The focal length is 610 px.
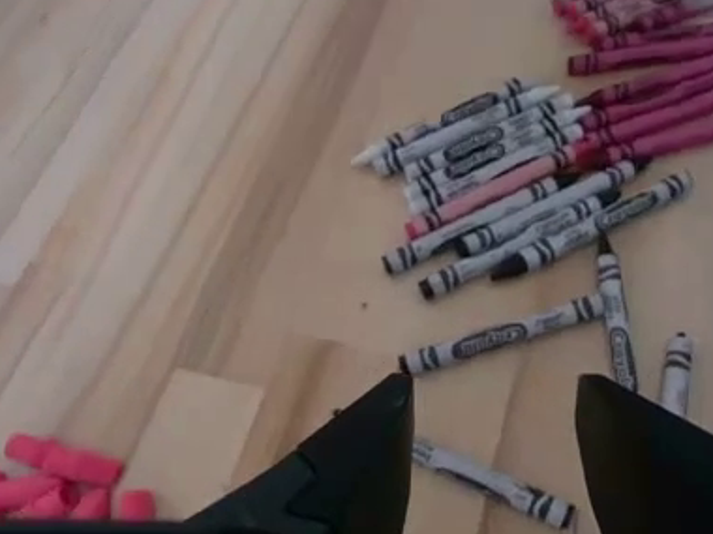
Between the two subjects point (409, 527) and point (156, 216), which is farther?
point (156, 216)

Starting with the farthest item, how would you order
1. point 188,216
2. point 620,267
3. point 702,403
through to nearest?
point 188,216, point 620,267, point 702,403

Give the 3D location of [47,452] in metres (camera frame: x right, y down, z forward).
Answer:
(-0.111, 0.068, 0.235)

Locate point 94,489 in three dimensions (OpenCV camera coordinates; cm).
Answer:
(-9.3, 8.0, 22.8)

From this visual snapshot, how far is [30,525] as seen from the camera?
0.037m

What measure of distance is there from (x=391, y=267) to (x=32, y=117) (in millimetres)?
223

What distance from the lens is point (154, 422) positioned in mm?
243

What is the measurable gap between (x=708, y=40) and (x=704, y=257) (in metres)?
0.111

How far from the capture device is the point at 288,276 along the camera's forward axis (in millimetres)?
261

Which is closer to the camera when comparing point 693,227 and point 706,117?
point 693,227

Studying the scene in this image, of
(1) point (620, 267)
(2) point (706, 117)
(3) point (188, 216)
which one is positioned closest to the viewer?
(1) point (620, 267)

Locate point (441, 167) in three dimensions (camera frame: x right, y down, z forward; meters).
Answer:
(0.038, -0.043, 0.265)

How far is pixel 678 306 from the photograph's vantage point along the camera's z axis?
0.698 ft

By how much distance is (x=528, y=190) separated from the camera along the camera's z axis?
248 mm

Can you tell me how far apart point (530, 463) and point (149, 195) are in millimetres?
211

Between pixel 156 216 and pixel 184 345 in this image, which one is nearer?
pixel 184 345

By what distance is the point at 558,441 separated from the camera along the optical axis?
0.200 metres

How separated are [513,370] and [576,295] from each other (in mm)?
40

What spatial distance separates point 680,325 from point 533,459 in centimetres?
7.5

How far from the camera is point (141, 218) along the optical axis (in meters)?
0.297

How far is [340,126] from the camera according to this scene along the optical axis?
29.7 cm

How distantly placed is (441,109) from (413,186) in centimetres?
4.9

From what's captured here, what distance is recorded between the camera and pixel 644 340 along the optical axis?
0.210 meters
